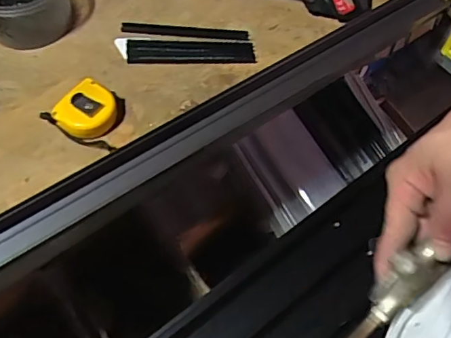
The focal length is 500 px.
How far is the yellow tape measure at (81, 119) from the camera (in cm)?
59.8
